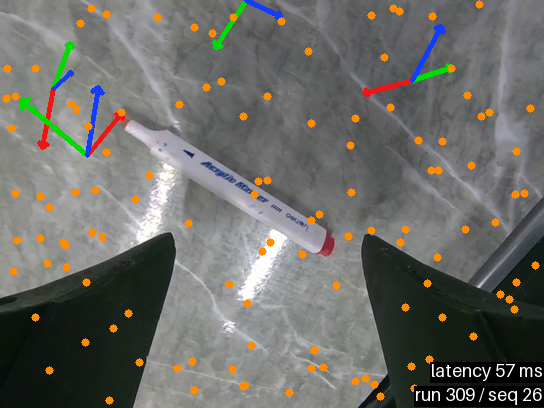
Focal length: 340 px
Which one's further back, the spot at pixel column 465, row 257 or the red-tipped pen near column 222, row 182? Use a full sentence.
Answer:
Ranking the spot at pixel column 465, row 257 and the red-tipped pen near column 222, row 182 by depth, the farther comes out as the spot at pixel column 465, row 257.
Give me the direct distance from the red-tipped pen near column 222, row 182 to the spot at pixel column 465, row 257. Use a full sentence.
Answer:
Going straight from the red-tipped pen near column 222, row 182 to the spot at pixel column 465, row 257 covers 13.0 cm.
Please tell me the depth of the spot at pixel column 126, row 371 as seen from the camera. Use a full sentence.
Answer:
The z-distance from the camera to the spot at pixel column 126, row 371 is 10.4 cm.
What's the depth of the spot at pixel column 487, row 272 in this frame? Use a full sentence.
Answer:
The spot at pixel column 487, row 272 appears at a camera distance of 17.5 cm.
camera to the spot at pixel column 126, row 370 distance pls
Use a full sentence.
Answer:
The camera is separated from the spot at pixel column 126, row 370 by 10.4 cm.
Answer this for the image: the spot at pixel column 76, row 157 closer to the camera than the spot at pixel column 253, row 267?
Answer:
yes
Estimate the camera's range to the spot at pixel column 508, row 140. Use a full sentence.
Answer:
The camera's distance to the spot at pixel column 508, row 140 comes out to 14.6 cm.
